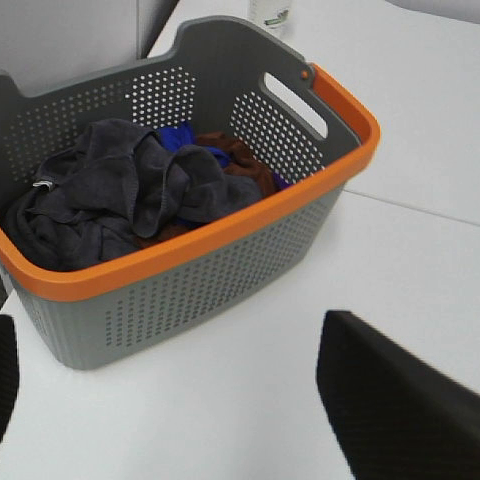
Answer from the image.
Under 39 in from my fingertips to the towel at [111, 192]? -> Yes
